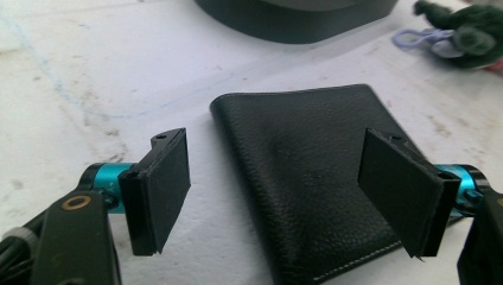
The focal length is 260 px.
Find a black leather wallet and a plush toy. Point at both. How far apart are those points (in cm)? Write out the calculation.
Black leather wallet: pixel (292, 132), depth ≈ 13.4 cm
Plush toy: pixel (472, 26), depth ≈ 24.5 cm
Gap in the image plane ≈ 21.9 cm
Depth gap = 24.5 - 13.4 = 11.1 cm
Total distance = √(gap in the image plane² + depth gap²) = √(21.9² + 11.1²) = 24.6 cm
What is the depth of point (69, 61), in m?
0.148
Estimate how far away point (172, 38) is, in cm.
18.8
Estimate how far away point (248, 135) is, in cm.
12.5
